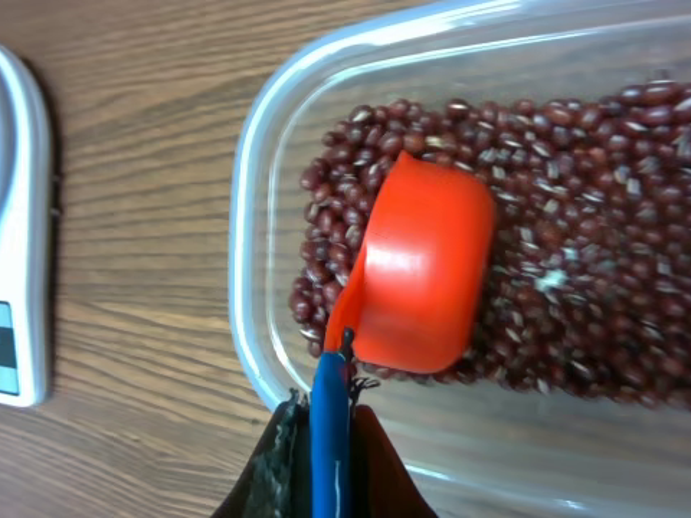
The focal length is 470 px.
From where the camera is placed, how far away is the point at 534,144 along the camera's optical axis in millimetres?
147

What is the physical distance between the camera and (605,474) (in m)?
0.161

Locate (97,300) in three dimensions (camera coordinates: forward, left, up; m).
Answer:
(0.262, 0.140, -0.023)

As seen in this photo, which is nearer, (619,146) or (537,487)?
(619,146)

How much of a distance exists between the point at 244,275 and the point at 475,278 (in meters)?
0.067

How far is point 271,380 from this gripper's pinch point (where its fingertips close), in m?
0.044

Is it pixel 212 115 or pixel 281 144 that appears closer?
pixel 281 144

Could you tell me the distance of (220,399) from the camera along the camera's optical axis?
226 mm

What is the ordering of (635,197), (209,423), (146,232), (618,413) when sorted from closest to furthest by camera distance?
(635,197)
(618,413)
(209,423)
(146,232)

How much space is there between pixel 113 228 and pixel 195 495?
148 millimetres

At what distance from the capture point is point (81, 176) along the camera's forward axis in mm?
269

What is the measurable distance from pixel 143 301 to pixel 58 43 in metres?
0.172

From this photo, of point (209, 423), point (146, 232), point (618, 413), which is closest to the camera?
point (618, 413)

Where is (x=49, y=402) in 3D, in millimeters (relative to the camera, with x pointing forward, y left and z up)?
(275, 177, -86)

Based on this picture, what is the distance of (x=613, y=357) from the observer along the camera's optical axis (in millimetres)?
139

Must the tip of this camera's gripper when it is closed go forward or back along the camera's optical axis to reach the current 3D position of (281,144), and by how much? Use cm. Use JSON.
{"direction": "forward", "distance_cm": 4.3}

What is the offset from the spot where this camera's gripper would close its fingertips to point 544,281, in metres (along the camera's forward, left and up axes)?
(0.052, -0.064, 0.027)

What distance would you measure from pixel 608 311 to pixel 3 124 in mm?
301

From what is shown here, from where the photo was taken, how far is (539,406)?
0.170m

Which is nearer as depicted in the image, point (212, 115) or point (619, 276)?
point (619, 276)

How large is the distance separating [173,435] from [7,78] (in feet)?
0.721

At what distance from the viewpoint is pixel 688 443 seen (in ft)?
0.500

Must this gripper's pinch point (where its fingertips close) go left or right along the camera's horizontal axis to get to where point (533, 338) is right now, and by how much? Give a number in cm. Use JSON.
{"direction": "right", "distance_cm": 6.1}

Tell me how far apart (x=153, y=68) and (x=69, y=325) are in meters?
0.154

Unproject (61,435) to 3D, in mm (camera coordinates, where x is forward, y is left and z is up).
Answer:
(271, 167, -103)

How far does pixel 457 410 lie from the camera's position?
182mm

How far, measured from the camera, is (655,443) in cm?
15.6
